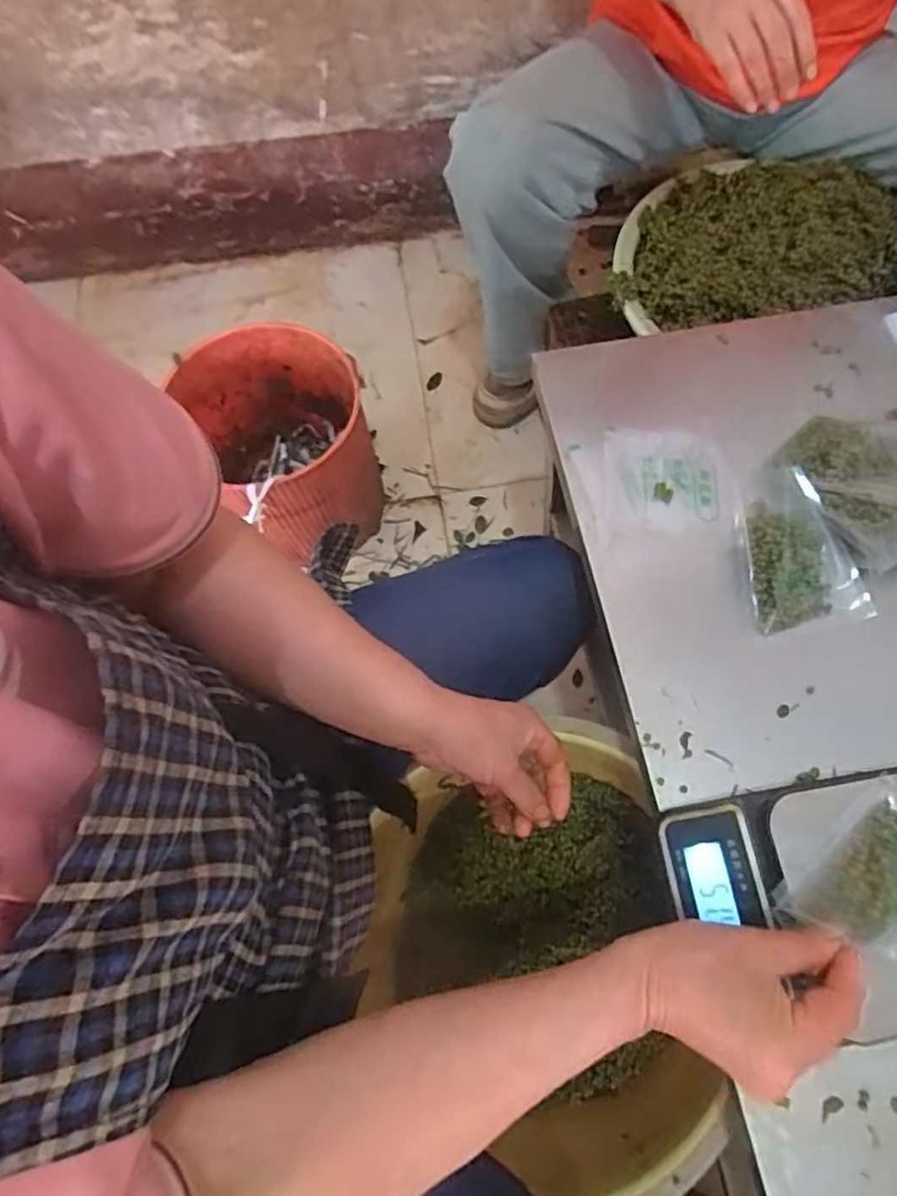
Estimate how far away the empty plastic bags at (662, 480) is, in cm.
59.6
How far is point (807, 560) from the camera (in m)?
0.536
